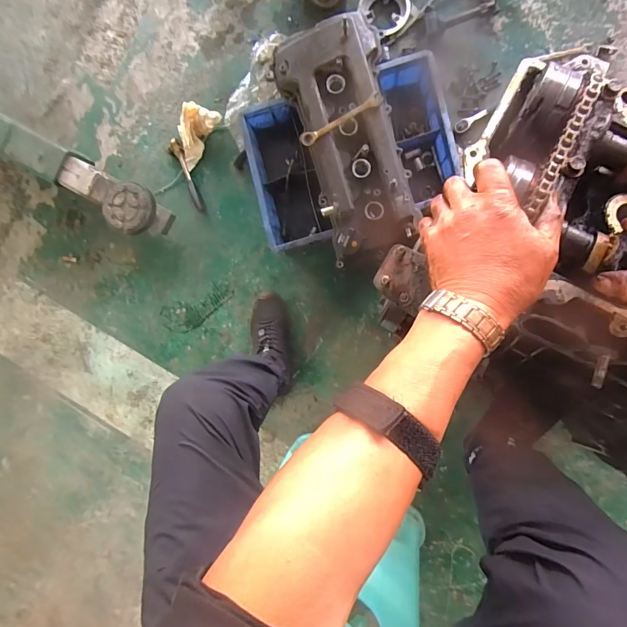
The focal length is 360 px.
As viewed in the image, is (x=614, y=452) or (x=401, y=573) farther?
(x=401, y=573)

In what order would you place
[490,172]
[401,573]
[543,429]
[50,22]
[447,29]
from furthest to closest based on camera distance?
[50,22]
[447,29]
[401,573]
[543,429]
[490,172]

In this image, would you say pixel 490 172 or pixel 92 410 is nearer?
pixel 490 172

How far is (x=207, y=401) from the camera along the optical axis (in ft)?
1.508

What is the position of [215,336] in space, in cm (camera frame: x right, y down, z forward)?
(-24.8, 5.6, 94.1)

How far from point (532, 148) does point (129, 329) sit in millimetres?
986

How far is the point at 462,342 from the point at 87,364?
1063mm

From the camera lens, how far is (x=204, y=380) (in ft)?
1.584

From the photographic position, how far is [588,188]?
12.31 inches

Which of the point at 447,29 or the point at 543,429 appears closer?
the point at 543,429

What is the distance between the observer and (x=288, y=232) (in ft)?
2.883

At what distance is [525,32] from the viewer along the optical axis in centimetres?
75.4

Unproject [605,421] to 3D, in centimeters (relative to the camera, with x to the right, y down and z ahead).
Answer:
(47.1, 17.3, 56.6)

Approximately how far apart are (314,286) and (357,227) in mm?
221

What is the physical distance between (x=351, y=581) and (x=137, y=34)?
1217mm

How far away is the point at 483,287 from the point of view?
252 millimetres

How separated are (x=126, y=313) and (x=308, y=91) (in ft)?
2.353

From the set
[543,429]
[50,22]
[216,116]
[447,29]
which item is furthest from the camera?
[50,22]

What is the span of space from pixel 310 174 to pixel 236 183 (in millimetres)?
219

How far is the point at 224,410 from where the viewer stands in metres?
0.468

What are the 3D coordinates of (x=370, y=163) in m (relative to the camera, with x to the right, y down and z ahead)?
(0.114, -0.296, 0.693)

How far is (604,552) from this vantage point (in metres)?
0.235

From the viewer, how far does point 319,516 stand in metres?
0.181
